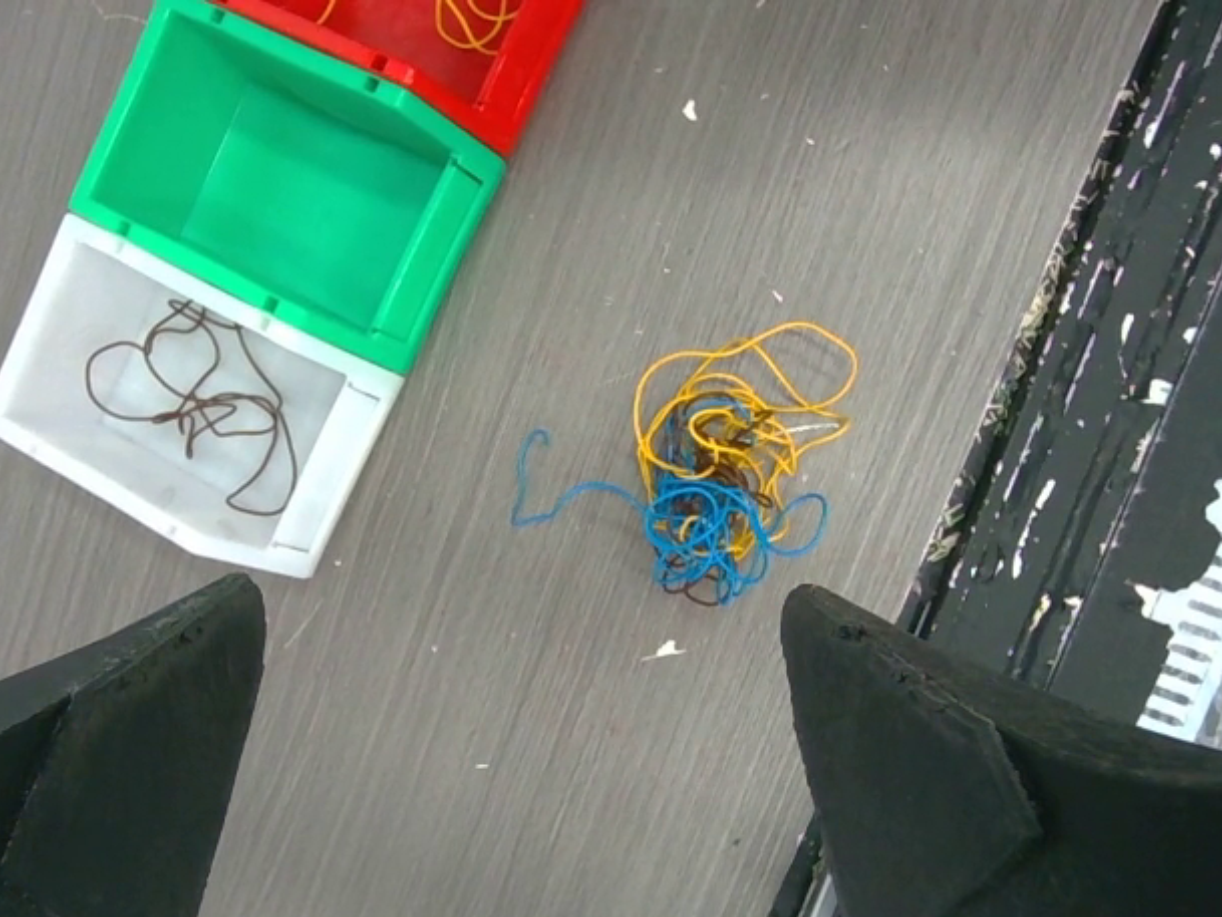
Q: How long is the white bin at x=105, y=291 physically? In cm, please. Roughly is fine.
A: about 19 cm
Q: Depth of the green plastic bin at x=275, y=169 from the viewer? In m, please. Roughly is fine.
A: about 0.49 m
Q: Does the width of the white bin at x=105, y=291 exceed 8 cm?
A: yes
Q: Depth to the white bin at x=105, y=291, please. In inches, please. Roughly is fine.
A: about 18 in
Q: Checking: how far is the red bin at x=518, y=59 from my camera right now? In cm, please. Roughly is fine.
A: about 42 cm
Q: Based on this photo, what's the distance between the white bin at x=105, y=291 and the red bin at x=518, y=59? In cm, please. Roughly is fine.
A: about 25 cm
